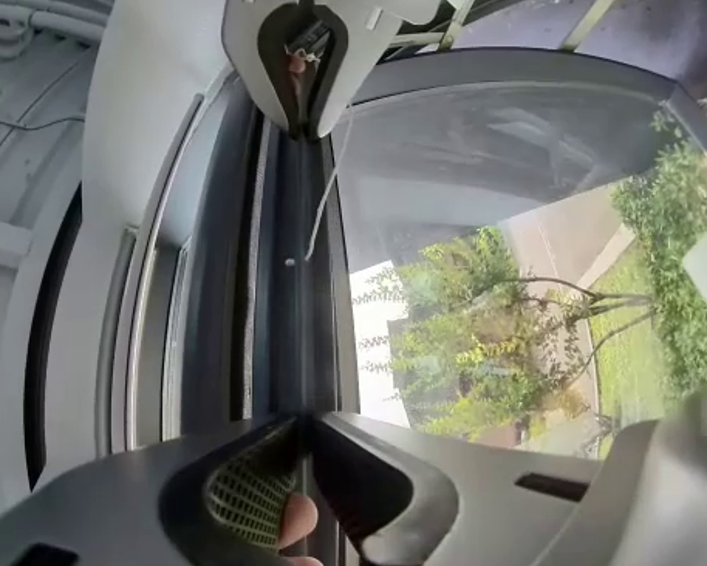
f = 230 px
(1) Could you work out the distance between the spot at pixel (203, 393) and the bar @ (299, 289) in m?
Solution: ~0.089 m.
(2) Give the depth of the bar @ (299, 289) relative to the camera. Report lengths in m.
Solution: ~0.124 m.
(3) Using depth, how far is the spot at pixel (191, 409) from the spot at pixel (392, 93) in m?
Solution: ~0.447 m.
